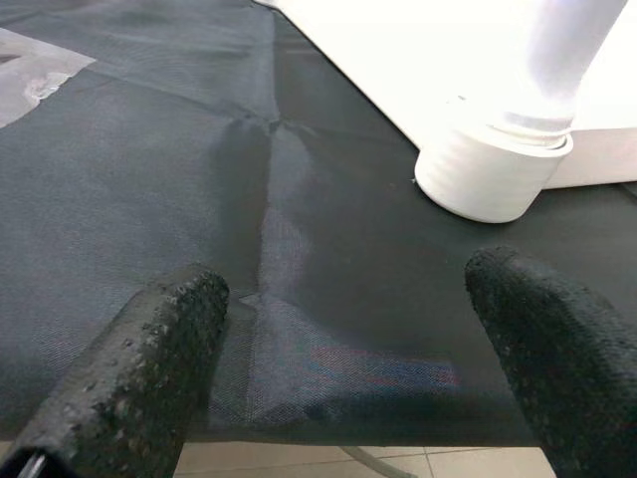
[request] Of the spot at x=26, y=289 and the spot at x=622, y=288, which lies nearer to the camera?
[reply] The spot at x=26, y=289.
[request] What is the depth separation between the spot at x=478, y=283 and the spot at x=50, y=203, the farther of the two?
[reply] 4.4 centimeters.
[request] Give me the depth of the spot at x=508, y=258.
[reply] 9.1 centimeters.
[request] distance from camera to the spot at x=264, y=279?
[reply] 13.6 centimeters.
[request] In this picture, how far from the camera is the spot at x=583, y=431?
[reply] 6.3 centimeters.
[request] The spot at x=264, y=279 to the spot at x=622, y=288, how far?
[reply] 14.8 centimeters.
